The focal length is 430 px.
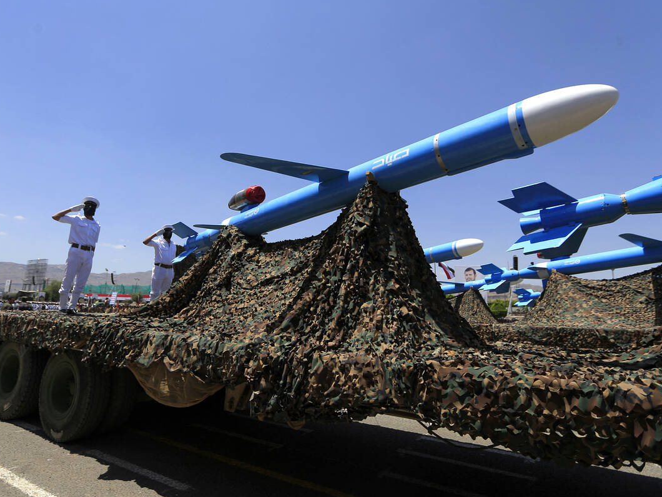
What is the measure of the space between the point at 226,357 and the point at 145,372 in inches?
44.9

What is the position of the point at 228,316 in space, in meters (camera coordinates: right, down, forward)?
(-1.01, 0.67, 4.25)

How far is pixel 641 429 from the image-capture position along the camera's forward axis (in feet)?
5.55

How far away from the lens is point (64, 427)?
15.1 feet

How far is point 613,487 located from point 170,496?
3640mm

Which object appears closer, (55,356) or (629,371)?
(629,371)

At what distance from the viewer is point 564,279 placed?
9.76 m

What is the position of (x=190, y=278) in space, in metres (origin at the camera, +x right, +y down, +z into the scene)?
(-1.61, 0.35, 4.96)

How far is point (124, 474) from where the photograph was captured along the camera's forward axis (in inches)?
150

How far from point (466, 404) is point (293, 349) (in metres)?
1.30

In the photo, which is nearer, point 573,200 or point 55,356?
point 55,356

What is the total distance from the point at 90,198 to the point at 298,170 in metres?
4.07

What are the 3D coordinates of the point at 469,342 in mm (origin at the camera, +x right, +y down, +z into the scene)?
(1114, 756, 3378)

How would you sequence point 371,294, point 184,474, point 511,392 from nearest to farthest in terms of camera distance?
point 511,392 < point 371,294 < point 184,474

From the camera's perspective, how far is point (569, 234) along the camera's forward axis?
7.03 meters

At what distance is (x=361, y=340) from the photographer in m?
2.91

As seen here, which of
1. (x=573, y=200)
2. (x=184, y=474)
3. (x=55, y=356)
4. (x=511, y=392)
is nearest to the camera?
(x=511, y=392)

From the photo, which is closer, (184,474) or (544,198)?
(184,474)

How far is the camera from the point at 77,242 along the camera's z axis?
21.0ft

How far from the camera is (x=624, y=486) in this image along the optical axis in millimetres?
3547

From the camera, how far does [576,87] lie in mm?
3289

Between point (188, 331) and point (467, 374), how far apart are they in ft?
8.54

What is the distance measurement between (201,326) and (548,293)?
8559mm
